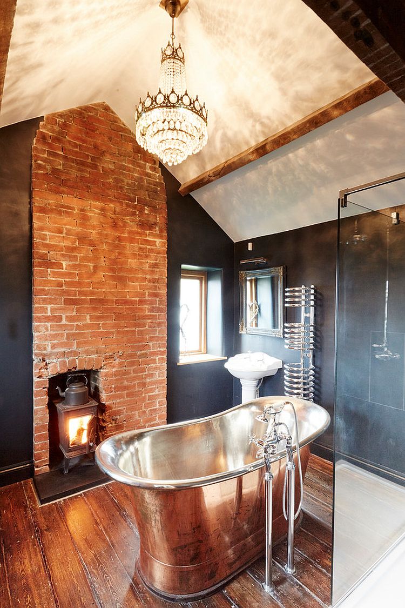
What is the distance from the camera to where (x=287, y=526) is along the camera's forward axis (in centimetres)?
207

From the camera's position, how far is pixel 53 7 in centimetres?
149

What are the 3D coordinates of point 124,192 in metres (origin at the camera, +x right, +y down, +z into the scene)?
(-0.77, -1.09, 3.17)

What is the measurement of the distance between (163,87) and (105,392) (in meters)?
2.51

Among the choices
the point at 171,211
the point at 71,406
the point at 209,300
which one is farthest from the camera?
the point at 209,300

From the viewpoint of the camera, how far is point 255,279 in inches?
150

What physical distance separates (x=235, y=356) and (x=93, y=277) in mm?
1719

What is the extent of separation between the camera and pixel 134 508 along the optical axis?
175 cm

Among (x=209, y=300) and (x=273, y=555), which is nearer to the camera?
(x=273, y=555)

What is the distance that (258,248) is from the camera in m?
3.79

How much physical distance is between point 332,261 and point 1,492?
344 cm

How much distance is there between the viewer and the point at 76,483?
2627mm

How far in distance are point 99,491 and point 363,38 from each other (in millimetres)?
3126

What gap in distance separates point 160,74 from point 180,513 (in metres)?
2.48

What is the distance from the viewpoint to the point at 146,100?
76.2 inches

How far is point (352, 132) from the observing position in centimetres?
219

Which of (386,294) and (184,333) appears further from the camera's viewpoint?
(184,333)

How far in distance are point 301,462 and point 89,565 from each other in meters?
1.43

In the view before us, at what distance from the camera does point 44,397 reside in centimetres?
273

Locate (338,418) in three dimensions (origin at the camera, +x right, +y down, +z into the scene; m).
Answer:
(0.73, 0.62, 1.74)

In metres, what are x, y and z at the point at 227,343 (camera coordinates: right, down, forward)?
(0.31, 0.50, 4.06)

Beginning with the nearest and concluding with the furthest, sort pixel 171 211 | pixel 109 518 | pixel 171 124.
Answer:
pixel 171 124
pixel 109 518
pixel 171 211

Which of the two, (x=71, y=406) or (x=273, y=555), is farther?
(x=71, y=406)
